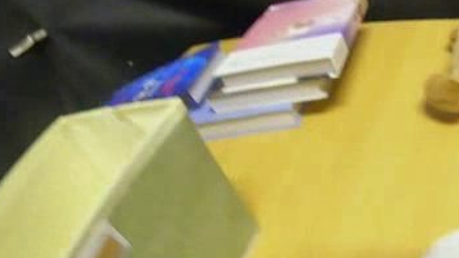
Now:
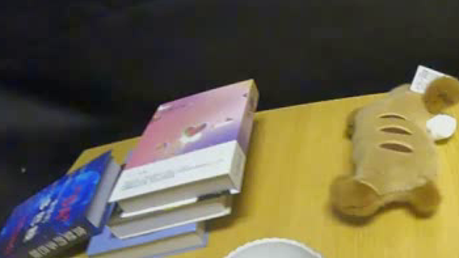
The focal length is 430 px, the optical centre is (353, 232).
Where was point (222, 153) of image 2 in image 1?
[326, 42]
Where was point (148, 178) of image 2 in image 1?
[253, 59]
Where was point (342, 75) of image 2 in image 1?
[449, 1]
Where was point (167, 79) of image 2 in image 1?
out of view
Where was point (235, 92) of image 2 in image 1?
out of view
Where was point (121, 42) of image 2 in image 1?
out of view
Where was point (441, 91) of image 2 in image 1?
out of view
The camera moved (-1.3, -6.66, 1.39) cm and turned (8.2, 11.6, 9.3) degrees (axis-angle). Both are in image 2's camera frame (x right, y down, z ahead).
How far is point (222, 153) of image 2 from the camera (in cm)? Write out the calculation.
In image 1: (326, 42)
Lens distortion: too large to triangulate
Depth by eye ≈ 45.1 cm
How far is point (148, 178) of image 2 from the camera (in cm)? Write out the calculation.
In image 1: (253, 59)
Lens distortion: too large to triangulate
Depth by eye ≈ 44.5 cm
